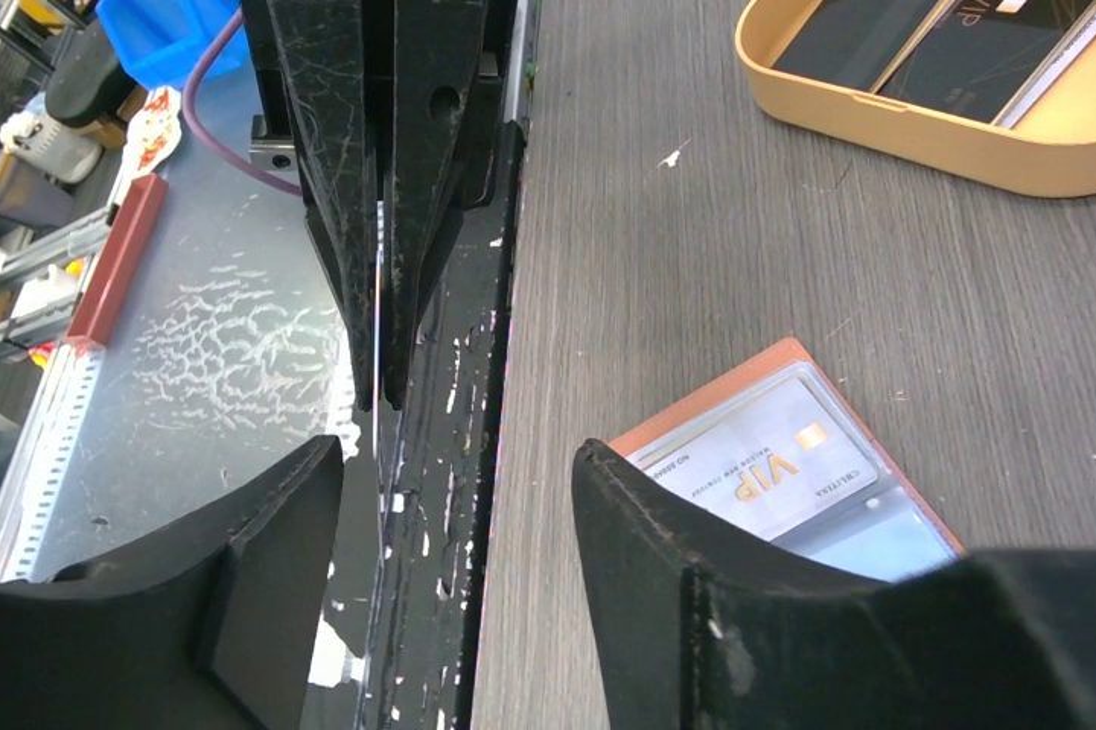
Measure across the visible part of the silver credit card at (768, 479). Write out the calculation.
Real size ≈ 5.5 cm
Edges: (725, 415), (798, 524)
Size in pixels = √((798 − 725)² + (524 − 415)²) = 131 px
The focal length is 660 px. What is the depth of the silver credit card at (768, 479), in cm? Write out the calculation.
Depth = focal length × real size ÷ size in pixels = 660 × 5.5 ÷ 131 = 27.7 cm
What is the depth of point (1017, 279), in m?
0.27
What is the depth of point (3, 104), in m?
3.22
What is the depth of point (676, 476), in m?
0.30
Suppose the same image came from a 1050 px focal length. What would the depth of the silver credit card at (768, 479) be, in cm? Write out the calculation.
Depth = focal length × real size ÷ size in pixels = 1050 × 5.5 ÷ 131 = 44.1 cm
